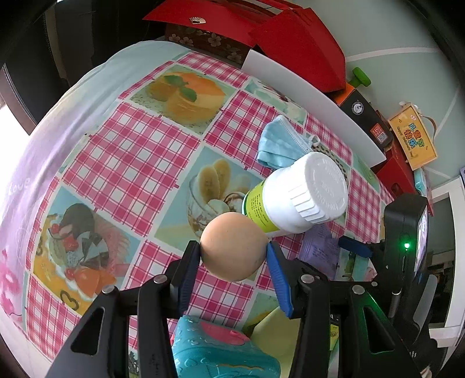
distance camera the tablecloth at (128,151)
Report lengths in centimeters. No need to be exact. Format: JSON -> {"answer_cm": 17}
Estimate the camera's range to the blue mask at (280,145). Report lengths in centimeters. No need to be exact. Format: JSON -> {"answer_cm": 21}
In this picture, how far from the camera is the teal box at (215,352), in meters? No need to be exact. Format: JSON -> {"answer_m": 0.08}
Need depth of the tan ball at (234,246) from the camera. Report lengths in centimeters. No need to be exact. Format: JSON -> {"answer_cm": 11}
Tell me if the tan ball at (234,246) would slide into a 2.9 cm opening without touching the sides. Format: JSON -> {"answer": false}
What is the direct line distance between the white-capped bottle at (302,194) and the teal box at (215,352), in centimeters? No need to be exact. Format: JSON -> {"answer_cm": 11}
